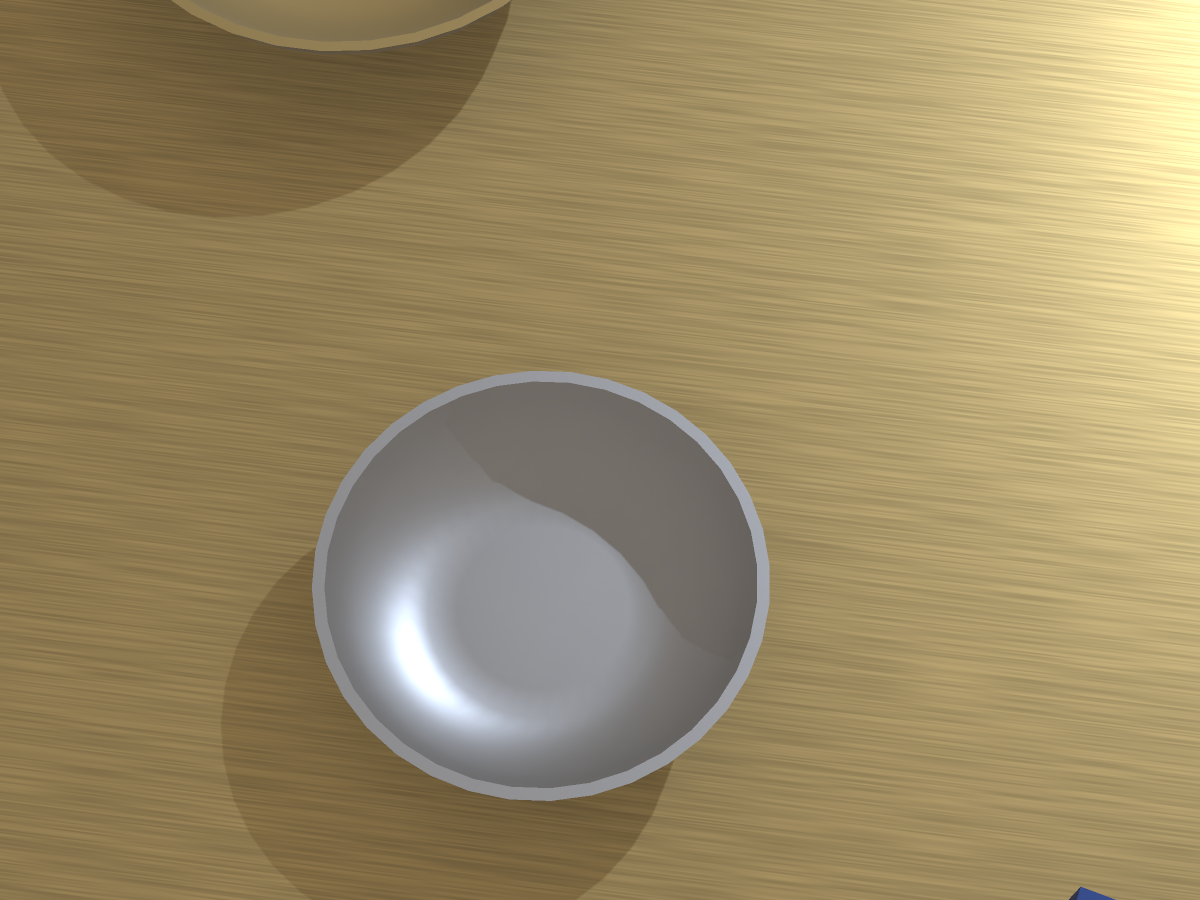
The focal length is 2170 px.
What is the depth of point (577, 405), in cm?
54.6
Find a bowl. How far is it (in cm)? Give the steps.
Location: (541, 585)
Endpoints: (312, 586), (769, 586)
Apparent size = 769 - 312 = 457 px
Real size ≈ 11.0 cm
Depth = focal length × real size / apparent size = 2170 × 11.0 / 457 = 52.2 cm
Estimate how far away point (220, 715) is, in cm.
53.3
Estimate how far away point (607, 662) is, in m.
0.535
